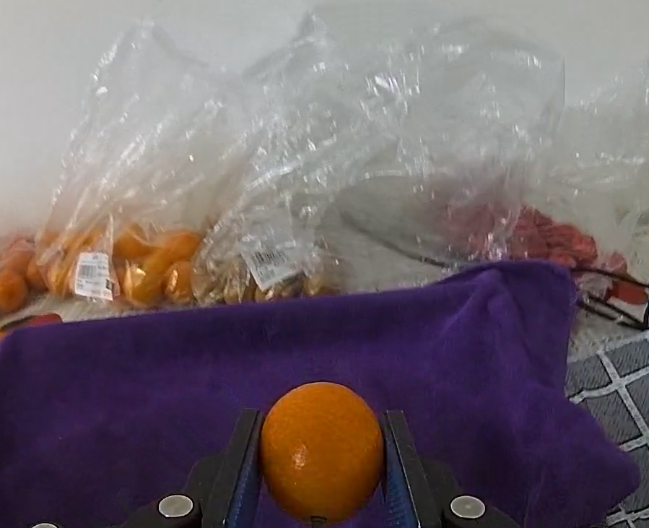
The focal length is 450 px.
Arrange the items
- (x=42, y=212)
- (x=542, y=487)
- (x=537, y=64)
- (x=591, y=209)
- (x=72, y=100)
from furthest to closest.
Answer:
1. (x=42, y=212)
2. (x=72, y=100)
3. (x=591, y=209)
4. (x=537, y=64)
5. (x=542, y=487)

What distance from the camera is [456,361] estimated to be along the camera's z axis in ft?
0.76

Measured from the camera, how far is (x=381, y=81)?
23.7 centimetres

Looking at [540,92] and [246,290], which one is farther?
[246,290]

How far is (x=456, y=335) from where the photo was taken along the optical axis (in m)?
0.24

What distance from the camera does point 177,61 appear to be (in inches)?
10.84

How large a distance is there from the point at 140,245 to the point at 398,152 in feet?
0.69

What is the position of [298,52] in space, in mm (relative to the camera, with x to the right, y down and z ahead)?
(-21, -174, 336)

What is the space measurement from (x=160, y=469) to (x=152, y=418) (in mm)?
36

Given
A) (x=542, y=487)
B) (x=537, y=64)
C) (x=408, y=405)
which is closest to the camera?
(x=542, y=487)

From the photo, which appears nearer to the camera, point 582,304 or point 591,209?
point 582,304

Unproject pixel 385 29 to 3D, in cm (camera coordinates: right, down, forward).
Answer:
(5.2, -20.1, 34.1)

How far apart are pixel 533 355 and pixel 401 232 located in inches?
4.68

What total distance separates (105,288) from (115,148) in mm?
113

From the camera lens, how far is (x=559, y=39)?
0.34 meters

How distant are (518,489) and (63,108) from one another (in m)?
0.47

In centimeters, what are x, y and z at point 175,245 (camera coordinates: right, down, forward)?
(-11.7, -1.6, 33.8)

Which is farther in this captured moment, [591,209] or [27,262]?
[27,262]

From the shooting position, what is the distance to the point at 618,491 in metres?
0.12

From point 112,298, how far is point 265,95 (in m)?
0.20

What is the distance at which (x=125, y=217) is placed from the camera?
33.5cm

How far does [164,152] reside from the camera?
33.1cm

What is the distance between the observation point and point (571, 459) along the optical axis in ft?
0.47
